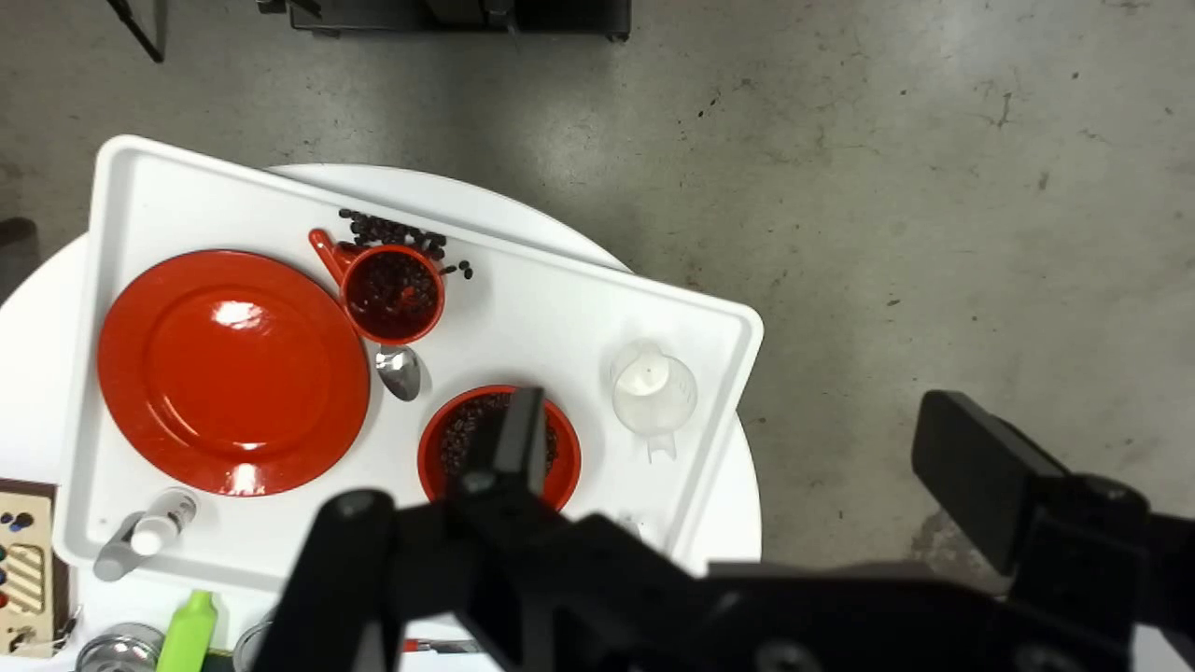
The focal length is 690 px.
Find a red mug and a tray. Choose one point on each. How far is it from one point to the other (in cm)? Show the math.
Red mug: pixel (392, 325), depth ~ 63.1 cm
Tray: pixel (180, 202), depth ~ 65.1 cm
Gap in the image plane ~ 23.8 cm
Depth gap = 65.1 - 63.1 = 2.0 cm
Total distance = sqrt(gap in the image plane**2 + depth gap**2) = sqrt(23.8**2 + 2.0**2) = 23.9 cm
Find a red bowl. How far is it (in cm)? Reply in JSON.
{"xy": [566, 465], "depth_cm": 70.5}
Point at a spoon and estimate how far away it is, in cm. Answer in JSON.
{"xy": [396, 362], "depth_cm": 68.8}
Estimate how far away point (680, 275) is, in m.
1.504
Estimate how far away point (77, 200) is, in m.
1.462
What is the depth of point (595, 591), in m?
0.085
